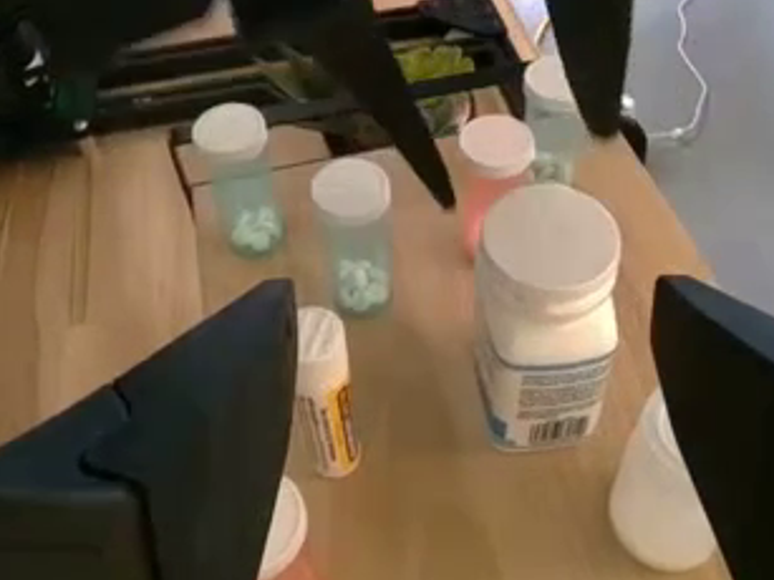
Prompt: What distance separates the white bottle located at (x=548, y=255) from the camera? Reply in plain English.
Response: It's 22.4 cm away.

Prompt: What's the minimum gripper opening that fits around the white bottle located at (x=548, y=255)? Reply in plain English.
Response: That'd be about 3.8 cm.

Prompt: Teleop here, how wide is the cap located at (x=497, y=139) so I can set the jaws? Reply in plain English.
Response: About 2.6 cm across.

